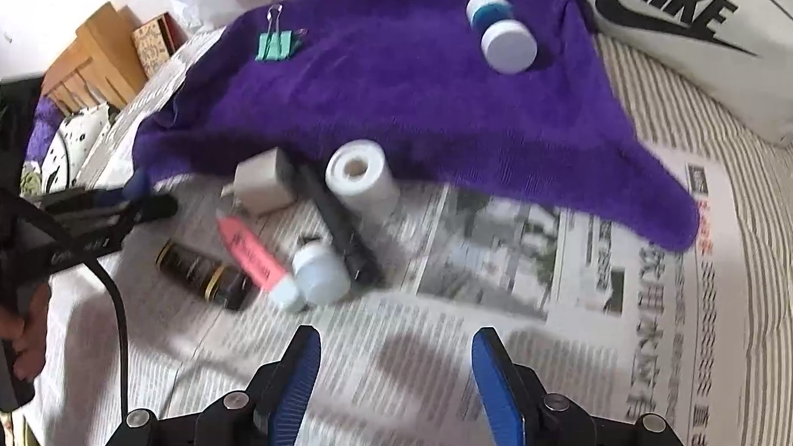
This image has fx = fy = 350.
Any idea how far the white cap @ (509, 47) is from the white roll @ (359, 178), in mm? -> 138 mm
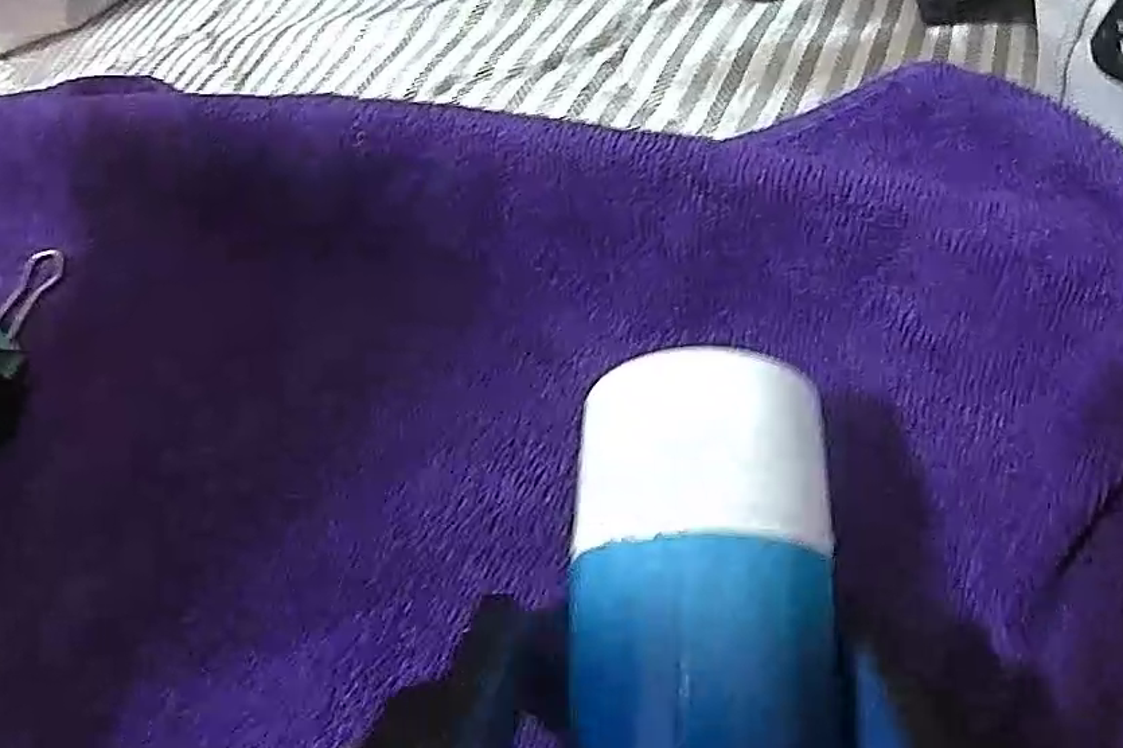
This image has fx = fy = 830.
Any idea how far the purple terry towel @ (316, 350) is from the white cap @ (705, 441), in mm? -> 92 mm
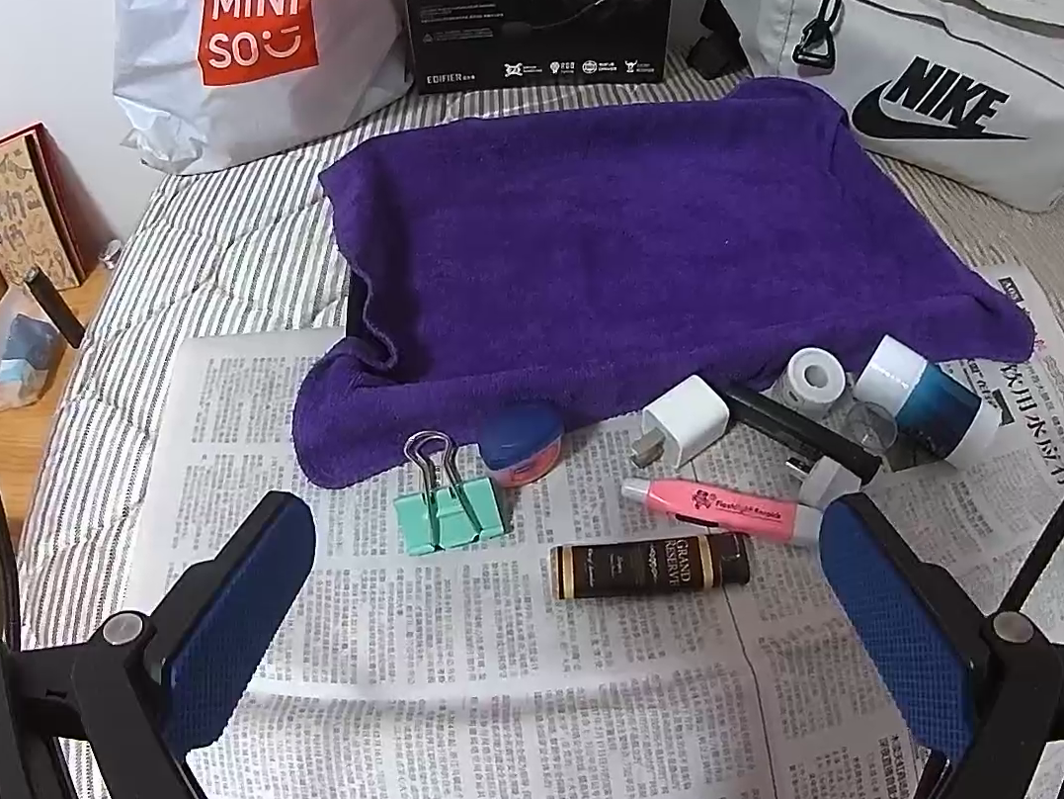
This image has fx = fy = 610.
Any idea how far the white charger @ (690, 415) is from the white roll @ (816, 380), in mm? -> 67 mm
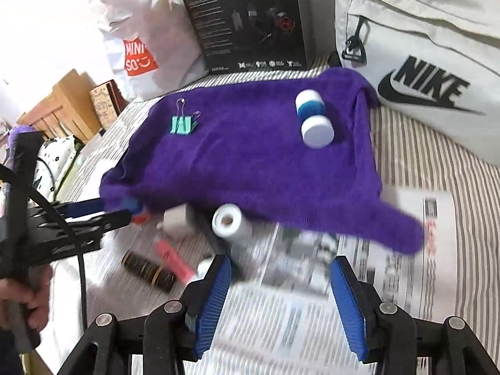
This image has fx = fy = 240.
Any idea how far the white cap @ (318, 134) is from the purple terry towel @ (246, 156), in mm? -> 90 mm
